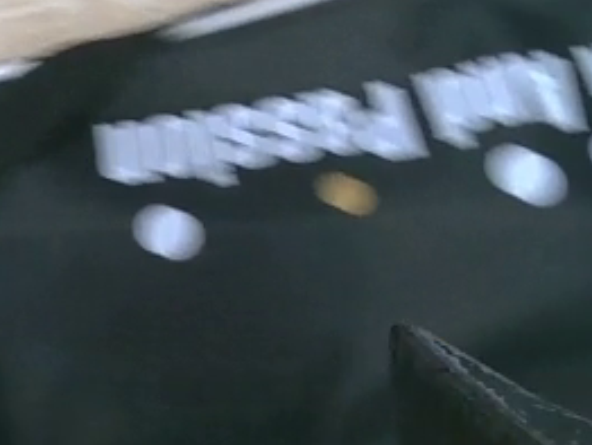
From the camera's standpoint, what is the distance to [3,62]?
217 millimetres

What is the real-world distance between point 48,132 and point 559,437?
147 millimetres

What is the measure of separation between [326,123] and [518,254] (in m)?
0.053

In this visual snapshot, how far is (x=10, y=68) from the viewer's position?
215 mm

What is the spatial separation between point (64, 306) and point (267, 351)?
0.159 feet

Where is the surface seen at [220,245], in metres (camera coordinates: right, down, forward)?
(-0.018, 0.005, 0.207)

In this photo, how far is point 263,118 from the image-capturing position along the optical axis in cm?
21.3

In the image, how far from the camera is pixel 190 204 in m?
0.209

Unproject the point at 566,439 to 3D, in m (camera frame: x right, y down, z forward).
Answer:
(0.029, 0.023, 0.100)

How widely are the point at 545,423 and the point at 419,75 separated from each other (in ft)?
0.415

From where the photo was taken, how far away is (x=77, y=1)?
0.221m

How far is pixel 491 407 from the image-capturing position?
10.9 centimetres

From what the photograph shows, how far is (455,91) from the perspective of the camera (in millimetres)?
216

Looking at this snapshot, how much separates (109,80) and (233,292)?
0.200 ft

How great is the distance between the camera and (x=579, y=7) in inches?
8.68

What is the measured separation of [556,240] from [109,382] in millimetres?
108

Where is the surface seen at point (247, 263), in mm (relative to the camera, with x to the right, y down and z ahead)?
(-12, 9, 207)

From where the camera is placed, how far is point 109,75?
0.214 meters
